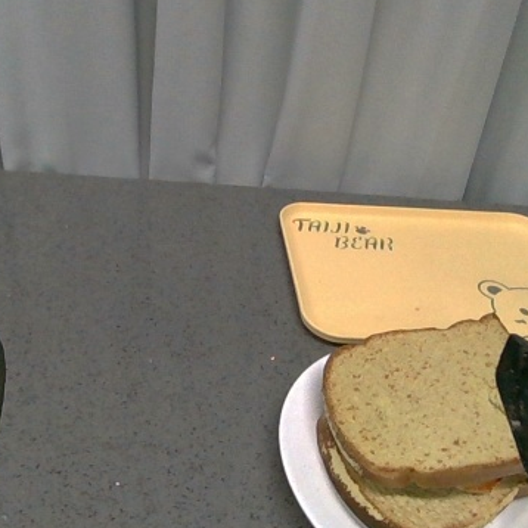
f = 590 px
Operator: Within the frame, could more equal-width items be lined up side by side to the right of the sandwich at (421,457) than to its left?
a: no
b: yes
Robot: a
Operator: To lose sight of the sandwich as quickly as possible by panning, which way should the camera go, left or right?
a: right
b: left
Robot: b
